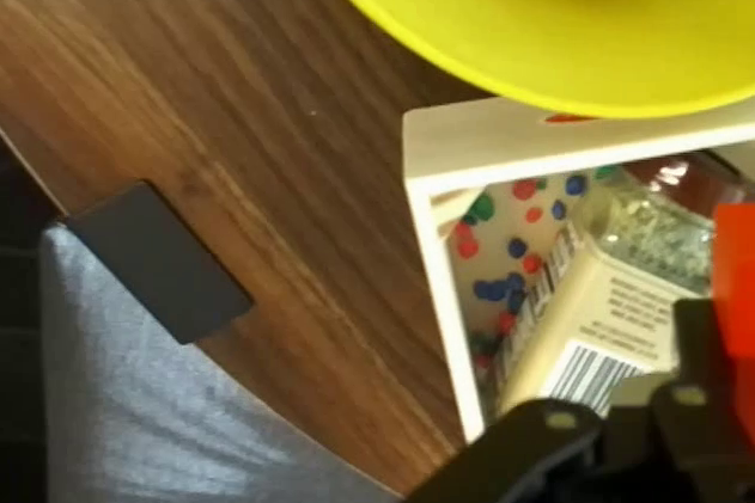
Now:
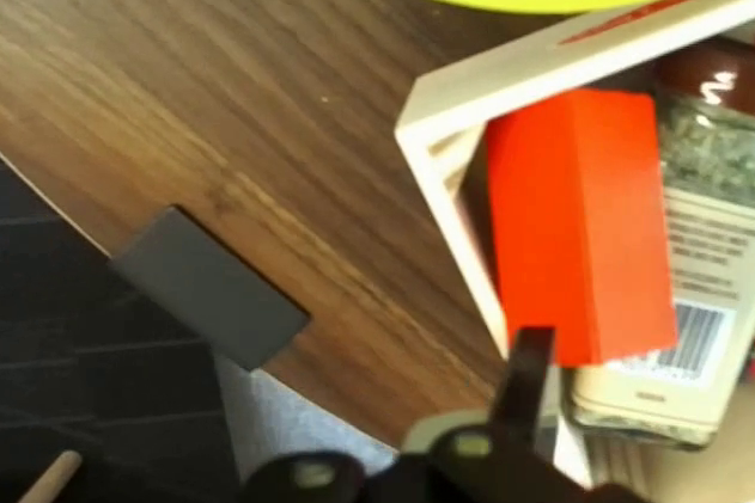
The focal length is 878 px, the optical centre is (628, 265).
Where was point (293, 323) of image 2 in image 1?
[236, 306]
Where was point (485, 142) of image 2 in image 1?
[479, 201]
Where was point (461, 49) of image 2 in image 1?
[445, 93]
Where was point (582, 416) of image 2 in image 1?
hidden
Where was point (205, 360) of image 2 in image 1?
[16, 273]
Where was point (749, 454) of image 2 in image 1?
hidden
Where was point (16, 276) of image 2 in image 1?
out of view
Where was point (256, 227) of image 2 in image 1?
[218, 213]
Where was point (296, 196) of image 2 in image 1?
[263, 192]
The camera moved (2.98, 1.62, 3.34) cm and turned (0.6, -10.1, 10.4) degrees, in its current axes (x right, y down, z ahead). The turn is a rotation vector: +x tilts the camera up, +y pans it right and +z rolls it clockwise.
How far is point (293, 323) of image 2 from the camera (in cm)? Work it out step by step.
Same point in image 1: (236, 306)
Lens distortion: small
With the camera's turn undone = (236, 306) rotated by (-0.6, 10.1, -10.4) degrees = (422, 365)
Shift in x = 422 - 293 = 129 px
Pixels from centre = 422 - 628 = -206 px
Depth = (focal length * move right - pixels from centre * move ahead) / shift = (878 * 2.98 - (-206) * 3.34) / 129 = (2616.44 - (-688.04)) / 129 = 3304.48 / 129 = 25.6 cm
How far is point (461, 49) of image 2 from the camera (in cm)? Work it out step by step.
Same point in image 1: (445, 93)
Lens distortion: small
With the camera's turn undone = (445, 93) rotated by (-0.6, 10.1, -10.4) degrees = (575, 128)
Shift in x = 575 - 461 = 114 px
Pixels from centre = 575 - 628 = -53 px
Depth = (focal length * move right - pixels from centre * move ahead) / shift = (878 * 2.98 - (-53) * 3.34) / 114 = (2616.44 - (-177.02)) / 114 = 2793.46 / 114 = 24.5 cm
